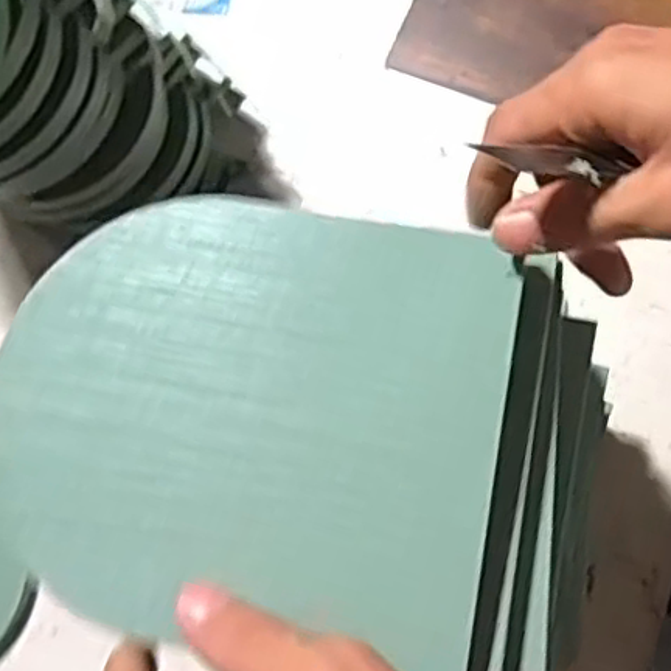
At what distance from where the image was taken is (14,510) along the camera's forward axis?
1.066 ft

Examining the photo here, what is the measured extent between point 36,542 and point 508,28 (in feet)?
1.721

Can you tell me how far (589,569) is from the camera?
0.617m

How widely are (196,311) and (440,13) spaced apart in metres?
0.470

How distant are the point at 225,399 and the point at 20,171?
30.8cm

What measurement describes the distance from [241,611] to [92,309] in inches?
4.44

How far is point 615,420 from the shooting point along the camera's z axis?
24.47 inches

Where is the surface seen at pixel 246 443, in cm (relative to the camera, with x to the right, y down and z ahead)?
(-2.8, 3.5, 32.0)

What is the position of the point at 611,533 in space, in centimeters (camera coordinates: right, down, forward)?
(18.9, 13.4, 61.4)

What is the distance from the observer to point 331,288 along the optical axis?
0.320 metres

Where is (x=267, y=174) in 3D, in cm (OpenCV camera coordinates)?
(-5.0, -12.6, 71.4)

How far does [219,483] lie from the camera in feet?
1.048

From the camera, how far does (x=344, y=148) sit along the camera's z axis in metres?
0.700

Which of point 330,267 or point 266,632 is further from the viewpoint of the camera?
point 330,267

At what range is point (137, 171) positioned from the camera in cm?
63.8

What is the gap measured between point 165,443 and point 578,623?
40.0 cm

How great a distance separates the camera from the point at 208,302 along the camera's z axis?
0.324 metres

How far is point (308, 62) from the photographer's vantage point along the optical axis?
2.335 feet

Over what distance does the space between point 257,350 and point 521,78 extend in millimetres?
444
